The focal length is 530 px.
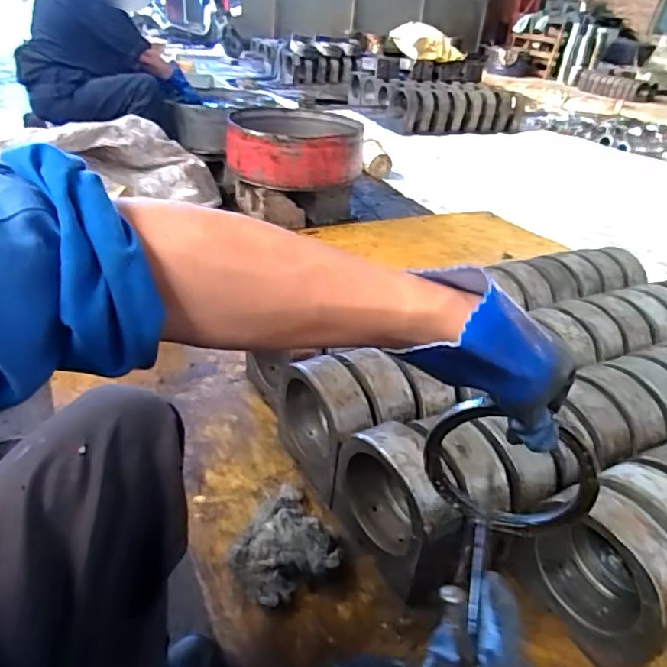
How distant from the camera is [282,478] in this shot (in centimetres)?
109.7

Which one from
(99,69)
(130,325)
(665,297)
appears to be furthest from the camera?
(99,69)

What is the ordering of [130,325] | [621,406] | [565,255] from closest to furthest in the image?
[130,325], [621,406], [565,255]

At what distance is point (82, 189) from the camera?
28.4 centimetres

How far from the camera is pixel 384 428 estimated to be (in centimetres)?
90.6

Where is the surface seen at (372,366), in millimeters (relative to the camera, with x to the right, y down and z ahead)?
(77, 65, 1051)

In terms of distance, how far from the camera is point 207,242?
12.34 inches

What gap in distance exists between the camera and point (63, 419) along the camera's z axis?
529 mm

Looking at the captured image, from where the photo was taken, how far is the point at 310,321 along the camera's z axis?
0.352m

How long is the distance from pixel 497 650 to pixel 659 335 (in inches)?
50.91

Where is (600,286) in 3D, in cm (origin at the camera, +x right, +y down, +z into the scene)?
(79.3, -14.0, 158.2)

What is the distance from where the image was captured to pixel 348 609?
877 millimetres

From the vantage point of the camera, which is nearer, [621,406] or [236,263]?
[236,263]

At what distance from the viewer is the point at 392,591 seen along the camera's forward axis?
91.8 cm

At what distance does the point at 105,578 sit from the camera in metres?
0.521

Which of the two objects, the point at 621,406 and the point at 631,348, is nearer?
the point at 621,406

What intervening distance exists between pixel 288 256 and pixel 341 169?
2059mm

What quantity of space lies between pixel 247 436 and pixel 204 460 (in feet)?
0.369

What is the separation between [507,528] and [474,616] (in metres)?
0.207

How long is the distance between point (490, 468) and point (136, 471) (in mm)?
576

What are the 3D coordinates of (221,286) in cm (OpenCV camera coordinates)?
(-6.8, -2.9, 32.3)

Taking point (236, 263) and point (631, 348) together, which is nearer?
point (236, 263)

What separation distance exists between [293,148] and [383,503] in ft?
5.141
